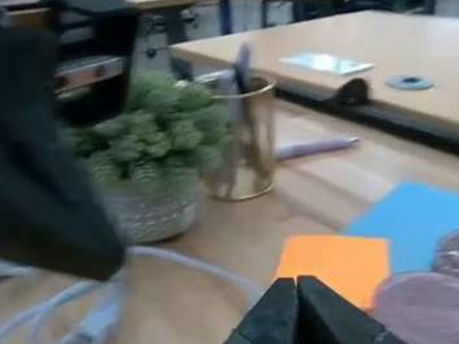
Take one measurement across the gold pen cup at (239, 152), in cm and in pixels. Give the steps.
Actual size ≈ 9.8 cm
Edges: (239, 94), (239, 200)
Apparent size = 200 - 94 = 106 px
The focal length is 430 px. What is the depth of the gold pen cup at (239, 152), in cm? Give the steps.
Distance from the camera = focal length × actual size / apparent size = 430 × 9.8 / 106 = 39.8 cm
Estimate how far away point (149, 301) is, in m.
0.299
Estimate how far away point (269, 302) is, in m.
0.087
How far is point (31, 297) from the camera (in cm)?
31.1
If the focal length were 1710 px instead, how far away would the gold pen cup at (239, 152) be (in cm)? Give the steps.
Distance from the camera = focal length × actual size / apparent size = 1710 × 9.8 / 106 = 158.1 cm
